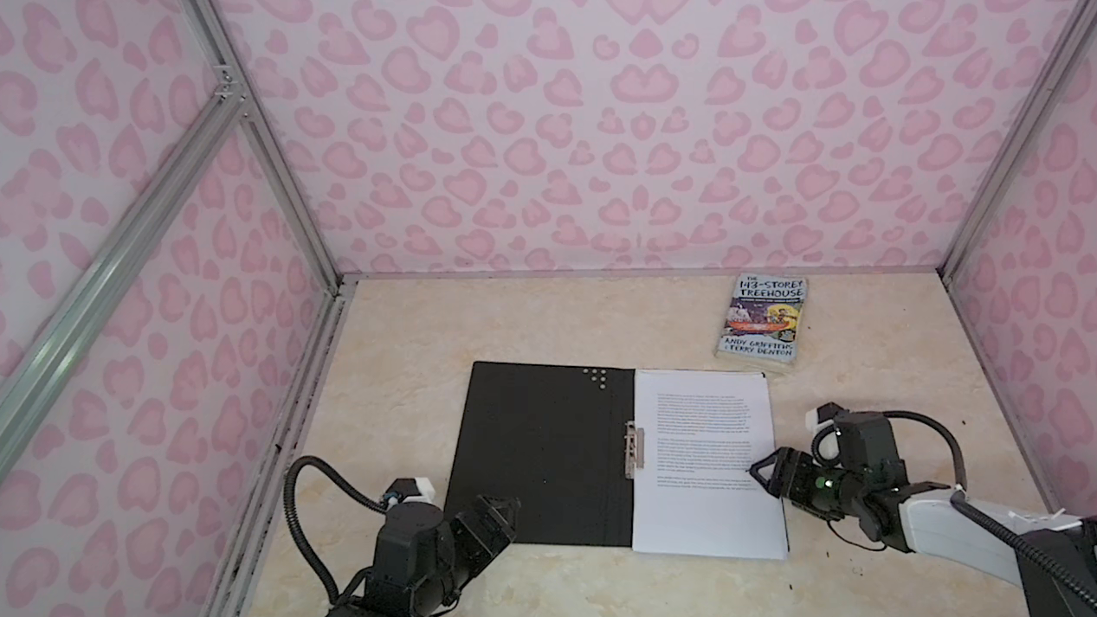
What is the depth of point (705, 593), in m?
0.863
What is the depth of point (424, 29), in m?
0.919
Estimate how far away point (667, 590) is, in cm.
86.2
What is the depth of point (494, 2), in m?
0.899
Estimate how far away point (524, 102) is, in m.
1.002
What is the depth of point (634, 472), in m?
0.966
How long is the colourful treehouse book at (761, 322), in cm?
20.6
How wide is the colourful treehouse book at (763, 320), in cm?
13.9
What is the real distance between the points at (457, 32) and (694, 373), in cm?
63.9
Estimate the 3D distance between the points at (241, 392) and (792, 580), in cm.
85.9
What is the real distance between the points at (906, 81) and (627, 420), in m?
0.670
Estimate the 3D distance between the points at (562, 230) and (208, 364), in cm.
60.3
